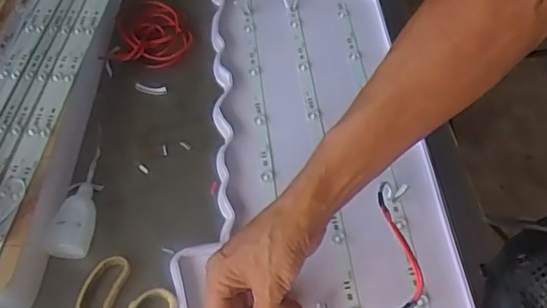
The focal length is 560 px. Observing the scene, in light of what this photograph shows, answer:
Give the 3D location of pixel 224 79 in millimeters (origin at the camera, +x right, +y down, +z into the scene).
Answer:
(-60, -90, 679)

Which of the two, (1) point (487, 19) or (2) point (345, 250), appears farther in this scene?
(2) point (345, 250)

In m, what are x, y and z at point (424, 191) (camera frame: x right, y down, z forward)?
(0.149, 0.037, 0.560)

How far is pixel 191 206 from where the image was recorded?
1.946 feet

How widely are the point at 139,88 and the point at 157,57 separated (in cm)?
5.6

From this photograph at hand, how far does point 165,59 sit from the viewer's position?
0.716 metres

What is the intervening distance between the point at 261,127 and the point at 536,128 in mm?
1117

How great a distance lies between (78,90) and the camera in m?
0.622

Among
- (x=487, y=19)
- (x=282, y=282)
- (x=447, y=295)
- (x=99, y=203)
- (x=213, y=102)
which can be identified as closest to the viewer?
(x=487, y=19)

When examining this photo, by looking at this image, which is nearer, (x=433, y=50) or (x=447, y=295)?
(x=433, y=50)

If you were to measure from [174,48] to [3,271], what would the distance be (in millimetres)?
348

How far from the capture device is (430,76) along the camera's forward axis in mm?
408

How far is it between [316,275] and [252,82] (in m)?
0.260

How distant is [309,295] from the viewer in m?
0.509

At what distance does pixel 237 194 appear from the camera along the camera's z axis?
0.574 m

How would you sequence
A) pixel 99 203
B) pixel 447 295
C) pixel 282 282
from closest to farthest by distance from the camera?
1. pixel 282 282
2. pixel 447 295
3. pixel 99 203

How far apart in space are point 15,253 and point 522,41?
45.9cm

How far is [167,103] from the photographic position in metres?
0.663

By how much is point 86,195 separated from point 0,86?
0.574ft

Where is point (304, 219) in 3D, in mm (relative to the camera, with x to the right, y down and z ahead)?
(23, 51, 431)

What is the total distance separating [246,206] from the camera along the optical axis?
1.888 ft

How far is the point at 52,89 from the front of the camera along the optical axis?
24.47 inches
